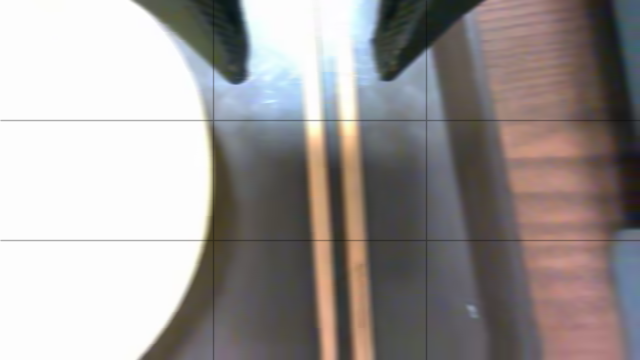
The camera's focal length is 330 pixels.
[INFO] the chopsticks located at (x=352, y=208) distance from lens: 0.136 metres.
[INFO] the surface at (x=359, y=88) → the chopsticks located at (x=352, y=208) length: 0.051 metres.
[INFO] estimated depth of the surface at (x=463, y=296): 0.133 metres.
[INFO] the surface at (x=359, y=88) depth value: 0.138 metres.
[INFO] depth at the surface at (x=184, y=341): 0.136 metres.
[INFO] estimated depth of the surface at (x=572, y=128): 0.135 metres.
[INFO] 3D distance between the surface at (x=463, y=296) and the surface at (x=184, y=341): 0.118 metres.
